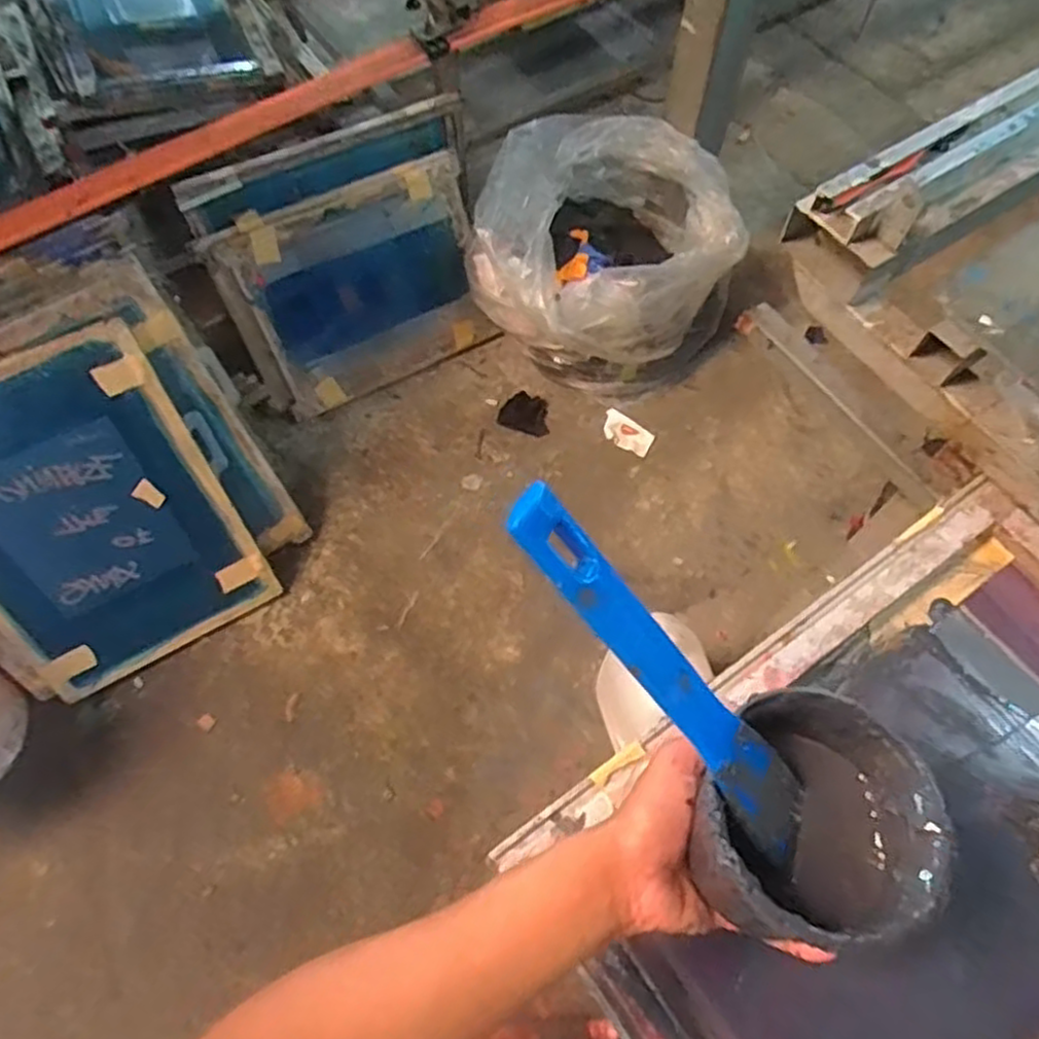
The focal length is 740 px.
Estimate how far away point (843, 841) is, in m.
0.338
